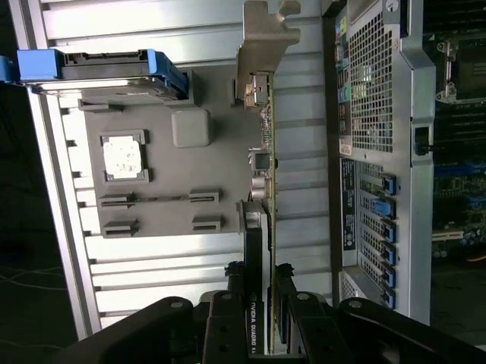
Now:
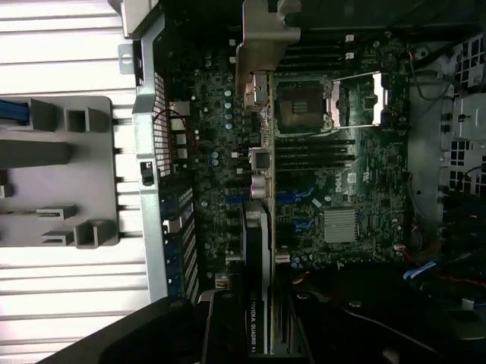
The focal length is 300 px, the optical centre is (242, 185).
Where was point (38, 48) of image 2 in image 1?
[180, 12]
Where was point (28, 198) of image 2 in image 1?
[170, 182]
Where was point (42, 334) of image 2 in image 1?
hidden
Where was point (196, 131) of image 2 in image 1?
hidden
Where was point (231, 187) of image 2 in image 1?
hidden
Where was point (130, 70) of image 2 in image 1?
[394, 20]
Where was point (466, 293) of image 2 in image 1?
out of view
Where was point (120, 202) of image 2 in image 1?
hidden
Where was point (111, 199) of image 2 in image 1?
hidden
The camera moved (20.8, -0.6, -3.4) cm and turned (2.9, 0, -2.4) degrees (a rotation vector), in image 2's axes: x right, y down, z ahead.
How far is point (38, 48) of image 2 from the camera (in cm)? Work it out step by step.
In image 1: (180, 12)
Lens distortion: small
Corrected for the turn = (180, 12) rotated by (-2.9, 0, 2.4) degrees = (188, 29)
Parallax in x = 188 - 38 = 150 px
Pixels from centre = 188 - 242 = -54 px
Depth = (focal length * move right - pixels from centre * move ahead) / parallax = (300 * 20.8 - (-54) * (-3.4)) / 150 = (6240 - 183.6) / 150 = 6056.4 / 150 = 40.4 cm
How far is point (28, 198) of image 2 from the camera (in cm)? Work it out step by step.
In image 1: (170, 182)
Lens distortion: small
Corrected for the turn = (170, 182) rotated by (-2.9, 0, 2.4) degrees = (170, 194)
Parallax in x = 170 - 28 = 142 px
Pixels from centre = 170 - 242 = -72 px
Depth = (focal length * move right - pixels from centre * move ahead) / parallax = (300 * 20.8 - (-72) * (-3.4)) / 142 = (6240 - 244.8) / 142 = 5995.2 / 142 = 42.2 cm
